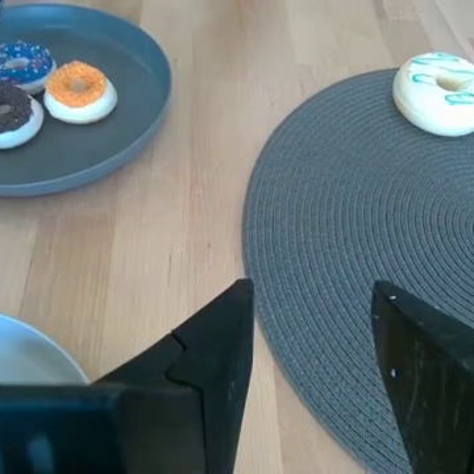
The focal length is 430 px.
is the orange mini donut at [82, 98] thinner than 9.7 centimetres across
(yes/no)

yes

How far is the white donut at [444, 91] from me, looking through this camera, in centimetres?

34.2 centimetres

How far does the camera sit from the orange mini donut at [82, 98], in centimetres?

30.9 centimetres

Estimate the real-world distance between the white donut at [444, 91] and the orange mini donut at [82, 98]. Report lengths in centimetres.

28.0 centimetres

